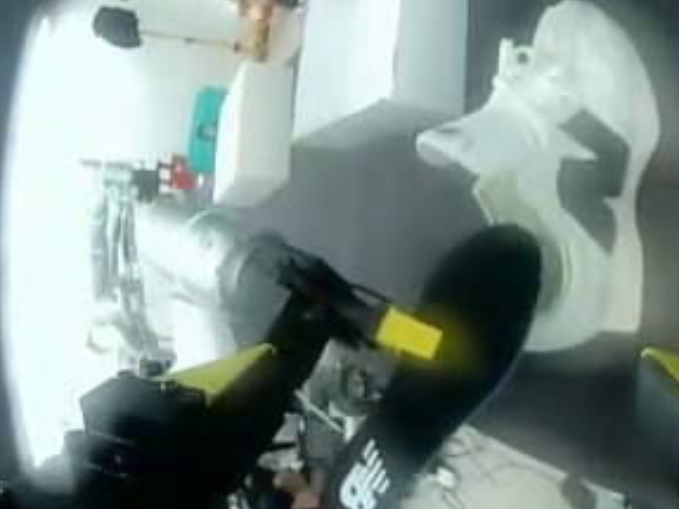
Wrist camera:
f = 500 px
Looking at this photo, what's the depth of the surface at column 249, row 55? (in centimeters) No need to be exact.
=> 459 centimeters
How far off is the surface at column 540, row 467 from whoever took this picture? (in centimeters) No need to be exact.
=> 142 centimeters
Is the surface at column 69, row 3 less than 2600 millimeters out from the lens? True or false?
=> false
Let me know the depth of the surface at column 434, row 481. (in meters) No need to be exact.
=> 2.00 meters
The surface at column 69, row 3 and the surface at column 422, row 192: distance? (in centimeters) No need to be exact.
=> 502 centimeters
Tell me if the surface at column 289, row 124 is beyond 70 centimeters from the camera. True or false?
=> true
